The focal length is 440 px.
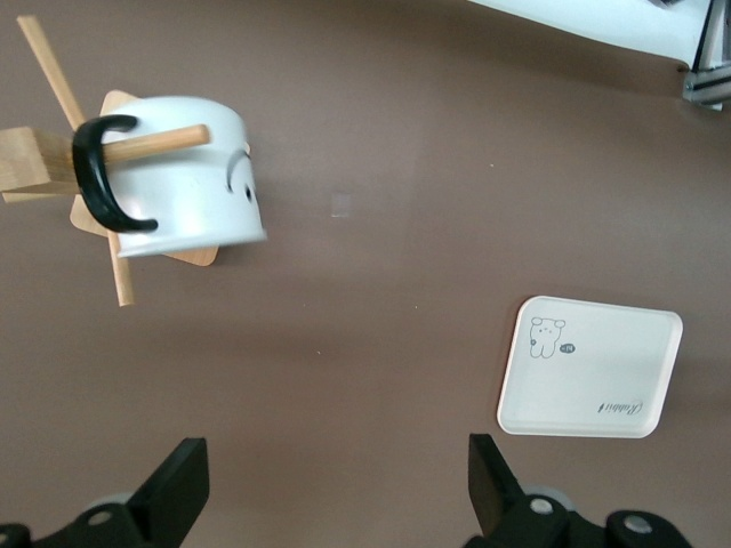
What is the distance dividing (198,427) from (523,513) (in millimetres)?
555

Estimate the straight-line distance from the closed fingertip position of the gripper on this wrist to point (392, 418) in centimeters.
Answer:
49.2

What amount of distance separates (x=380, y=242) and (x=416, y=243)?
49 millimetres

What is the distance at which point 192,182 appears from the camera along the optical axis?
25.1 centimetres

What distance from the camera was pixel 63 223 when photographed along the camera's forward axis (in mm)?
498

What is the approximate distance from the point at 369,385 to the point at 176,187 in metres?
0.433

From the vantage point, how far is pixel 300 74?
1.735 ft

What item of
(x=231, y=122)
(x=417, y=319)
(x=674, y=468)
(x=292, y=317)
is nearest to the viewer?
(x=231, y=122)

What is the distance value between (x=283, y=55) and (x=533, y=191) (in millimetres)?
377

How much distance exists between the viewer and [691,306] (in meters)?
0.724

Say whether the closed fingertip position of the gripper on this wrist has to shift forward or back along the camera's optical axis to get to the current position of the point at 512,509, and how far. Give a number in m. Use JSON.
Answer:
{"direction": "back", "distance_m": 0.058}

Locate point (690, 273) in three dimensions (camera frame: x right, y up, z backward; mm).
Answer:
(521, 9, -711)

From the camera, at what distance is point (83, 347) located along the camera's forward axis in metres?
0.526

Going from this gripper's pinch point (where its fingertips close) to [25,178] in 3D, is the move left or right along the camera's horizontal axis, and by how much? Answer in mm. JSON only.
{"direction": "left", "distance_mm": 141}

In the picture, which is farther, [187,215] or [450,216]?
[450,216]

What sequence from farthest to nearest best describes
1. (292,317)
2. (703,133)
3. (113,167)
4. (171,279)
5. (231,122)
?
(703,133) > (292,317) > (171,279) > (231,122) > (113,167)

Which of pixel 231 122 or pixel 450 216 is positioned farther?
pixel 450 216

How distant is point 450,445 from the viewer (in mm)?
664

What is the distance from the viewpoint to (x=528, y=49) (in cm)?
58.6

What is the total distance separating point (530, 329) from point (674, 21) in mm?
487

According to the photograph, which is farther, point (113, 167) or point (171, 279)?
point (171, 279)

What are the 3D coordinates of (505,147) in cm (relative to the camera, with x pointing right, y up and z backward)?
(18.6, 17.9, -60.3)

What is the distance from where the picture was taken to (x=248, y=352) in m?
0.571

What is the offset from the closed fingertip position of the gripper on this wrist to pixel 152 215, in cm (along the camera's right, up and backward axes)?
(-11.1, 9.8, -8.3)

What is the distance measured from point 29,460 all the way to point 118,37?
508mm

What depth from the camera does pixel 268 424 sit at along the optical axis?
594 millimetres

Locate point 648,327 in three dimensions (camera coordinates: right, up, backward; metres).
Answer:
(0.448, -0.078, -0.706)
